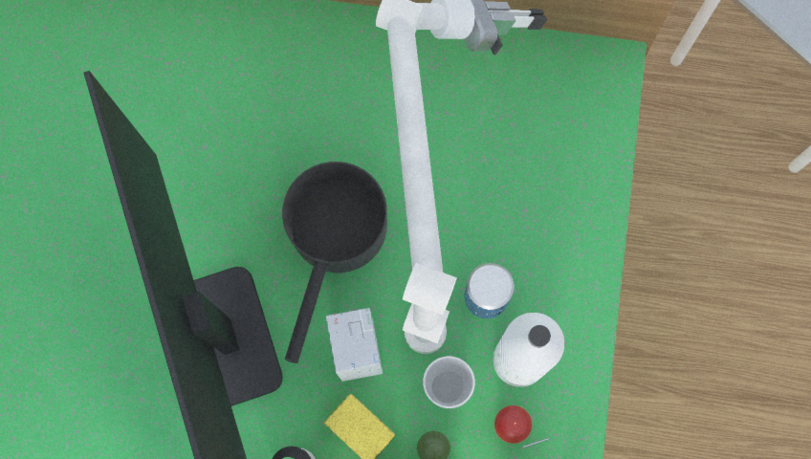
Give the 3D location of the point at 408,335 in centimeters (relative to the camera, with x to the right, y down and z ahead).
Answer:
(0.5, 17.2, 180.6)

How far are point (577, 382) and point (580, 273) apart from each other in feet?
0.598

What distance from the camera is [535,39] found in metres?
1.955

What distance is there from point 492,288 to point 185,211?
547mm

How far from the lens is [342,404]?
1.779 meters

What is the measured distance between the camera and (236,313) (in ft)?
6.043

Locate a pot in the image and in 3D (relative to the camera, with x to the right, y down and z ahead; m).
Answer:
(332, 229), at (-0.124, -0.001, 1.878)

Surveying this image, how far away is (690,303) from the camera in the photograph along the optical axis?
2570 millimetres

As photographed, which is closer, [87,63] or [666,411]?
[87,63]

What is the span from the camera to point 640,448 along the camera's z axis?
8.196ft

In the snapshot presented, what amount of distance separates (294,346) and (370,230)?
0.266m

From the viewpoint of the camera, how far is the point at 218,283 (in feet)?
6.081

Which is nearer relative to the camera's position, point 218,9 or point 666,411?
point 218,9

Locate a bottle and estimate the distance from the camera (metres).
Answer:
(528,349), 1.555 metres

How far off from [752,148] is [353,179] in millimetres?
1202

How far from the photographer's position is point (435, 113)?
1.926 meters

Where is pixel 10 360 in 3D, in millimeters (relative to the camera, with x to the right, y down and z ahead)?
(-655, 218, 1839)

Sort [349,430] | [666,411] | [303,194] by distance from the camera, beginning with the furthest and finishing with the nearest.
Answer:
[666,411] → [303,194] → [349,430]

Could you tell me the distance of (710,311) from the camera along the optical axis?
256.5 cm
